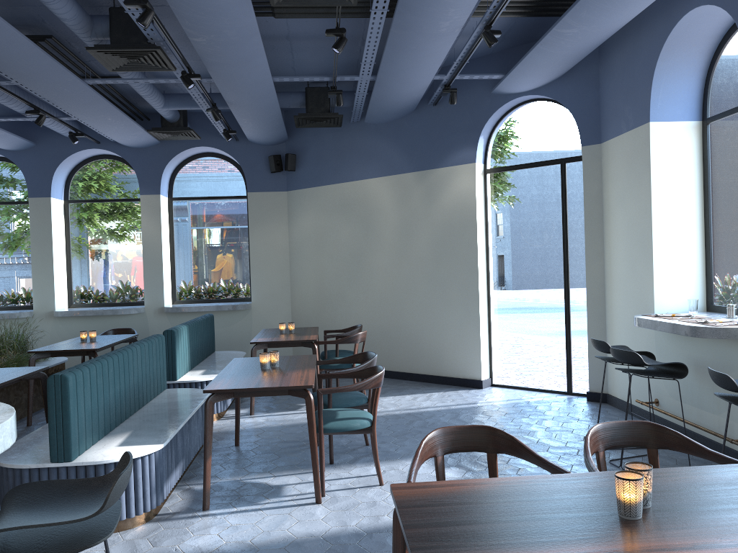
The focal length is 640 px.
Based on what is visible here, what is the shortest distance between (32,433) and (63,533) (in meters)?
2.90

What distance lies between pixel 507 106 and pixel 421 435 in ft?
12.9

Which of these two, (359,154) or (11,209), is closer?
(359,154)

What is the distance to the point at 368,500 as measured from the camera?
4.10m

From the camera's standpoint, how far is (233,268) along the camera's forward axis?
10.2 m

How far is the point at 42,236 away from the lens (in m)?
9.47

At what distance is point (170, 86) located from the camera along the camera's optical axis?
8209 millimetres

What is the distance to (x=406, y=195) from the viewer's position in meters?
8.22

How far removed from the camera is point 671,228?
18.4ft

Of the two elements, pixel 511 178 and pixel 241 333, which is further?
pixel 241 333

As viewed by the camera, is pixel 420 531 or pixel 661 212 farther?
pixel 661 212

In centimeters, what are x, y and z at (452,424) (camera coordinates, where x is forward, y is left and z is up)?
(595, -78, -138)

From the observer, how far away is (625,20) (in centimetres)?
516

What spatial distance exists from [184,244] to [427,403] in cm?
515

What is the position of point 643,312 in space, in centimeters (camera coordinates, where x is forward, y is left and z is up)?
(582, -250, -33)

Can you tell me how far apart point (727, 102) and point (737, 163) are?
0.54 metres

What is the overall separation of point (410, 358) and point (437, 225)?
1771mm

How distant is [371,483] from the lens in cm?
441

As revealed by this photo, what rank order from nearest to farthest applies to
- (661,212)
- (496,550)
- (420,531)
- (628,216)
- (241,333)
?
(496,550)
(420,531)
(661,212)
(628,216)
(241,333)

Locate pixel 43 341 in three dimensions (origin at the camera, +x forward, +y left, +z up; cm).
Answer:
(949, 483, -97)

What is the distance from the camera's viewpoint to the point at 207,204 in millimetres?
10119

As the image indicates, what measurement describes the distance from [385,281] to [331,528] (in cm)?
503

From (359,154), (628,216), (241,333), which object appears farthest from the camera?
(241,333)
